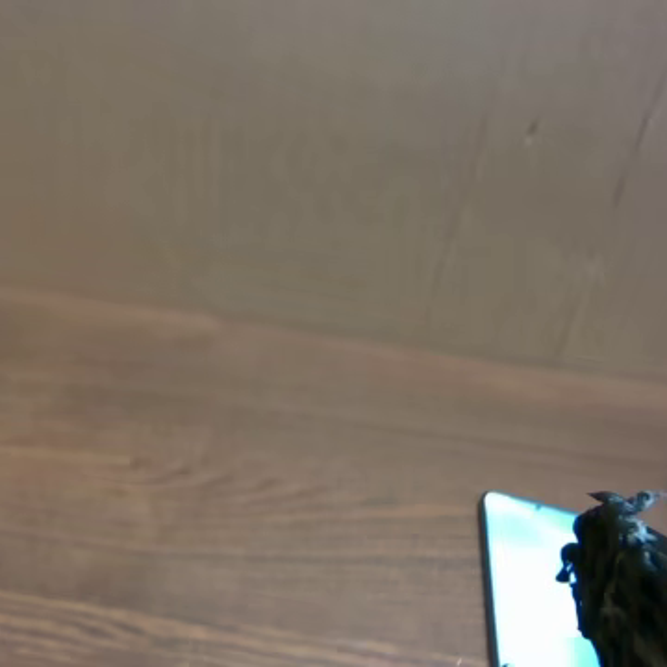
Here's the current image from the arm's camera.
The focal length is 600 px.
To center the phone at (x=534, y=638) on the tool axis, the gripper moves 15.2 cm right and 21.4 cm down.
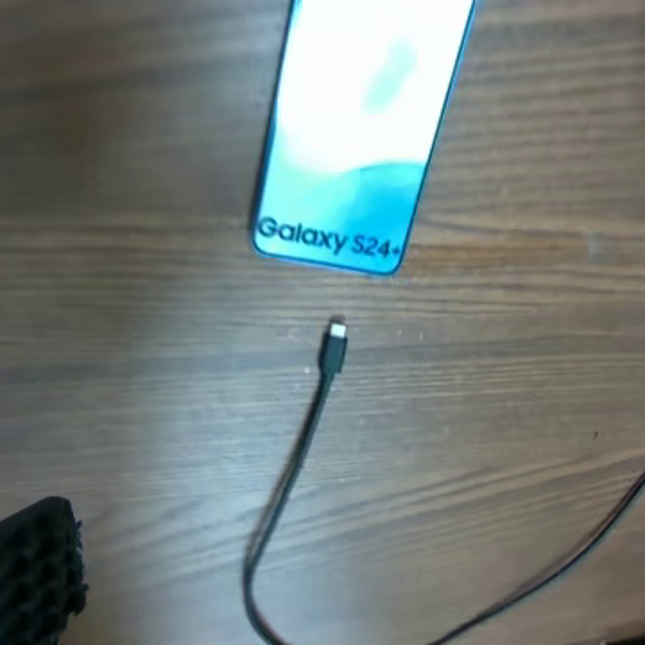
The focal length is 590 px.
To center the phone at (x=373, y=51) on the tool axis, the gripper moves 0.5 cm right and 6.7 cm up.
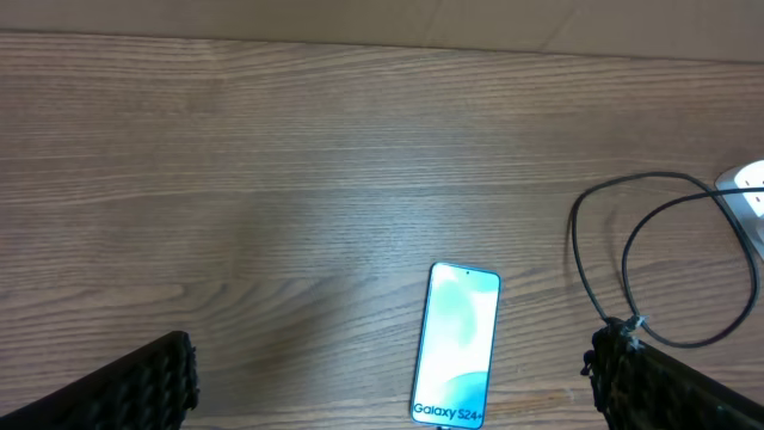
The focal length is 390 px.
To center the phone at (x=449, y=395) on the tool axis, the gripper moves 6.6 cm right and 25.7 cm down.
